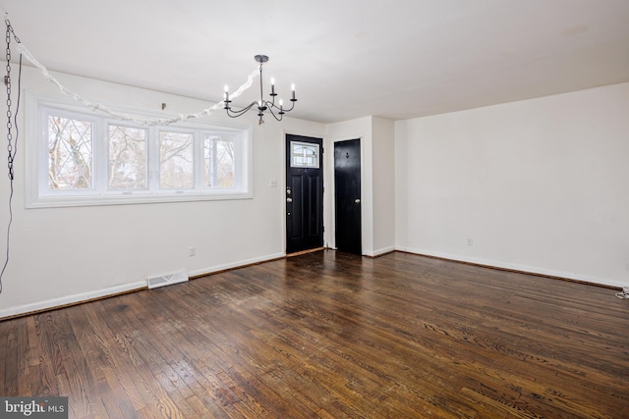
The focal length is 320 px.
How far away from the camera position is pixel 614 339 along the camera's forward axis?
8.52ft

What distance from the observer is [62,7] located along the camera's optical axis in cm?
212

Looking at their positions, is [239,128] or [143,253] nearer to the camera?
[143,253]

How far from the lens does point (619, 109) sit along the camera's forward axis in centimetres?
376

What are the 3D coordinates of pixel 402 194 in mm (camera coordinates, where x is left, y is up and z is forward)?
(-1599, 268, 5859)

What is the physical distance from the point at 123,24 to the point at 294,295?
2.91 metres

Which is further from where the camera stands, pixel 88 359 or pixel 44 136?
pixel 44 136

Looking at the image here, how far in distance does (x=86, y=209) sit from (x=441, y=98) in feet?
14.8

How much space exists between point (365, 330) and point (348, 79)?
2580 millimetres

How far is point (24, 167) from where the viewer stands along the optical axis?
313 centimetres

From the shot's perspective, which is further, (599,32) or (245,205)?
(245,205)

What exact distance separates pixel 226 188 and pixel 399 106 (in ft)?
9.35

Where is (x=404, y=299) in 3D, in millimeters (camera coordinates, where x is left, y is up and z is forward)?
(-972, -978, 3484)

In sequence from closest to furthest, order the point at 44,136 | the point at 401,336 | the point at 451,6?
1. the point at 451,6
2. the point at 401,336
3. the point at 44,136

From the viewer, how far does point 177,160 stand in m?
4.34

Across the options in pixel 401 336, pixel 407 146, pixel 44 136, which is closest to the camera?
pixel 401 336

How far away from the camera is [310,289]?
3840 millimetres

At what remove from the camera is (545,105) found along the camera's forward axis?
4.25 meters

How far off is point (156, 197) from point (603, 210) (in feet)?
18.0

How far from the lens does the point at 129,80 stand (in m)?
3.56

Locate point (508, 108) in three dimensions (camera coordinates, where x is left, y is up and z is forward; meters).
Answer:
(-2.75, 1.44, 4.57)

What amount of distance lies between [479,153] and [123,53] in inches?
185

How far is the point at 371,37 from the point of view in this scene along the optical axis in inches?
99.7
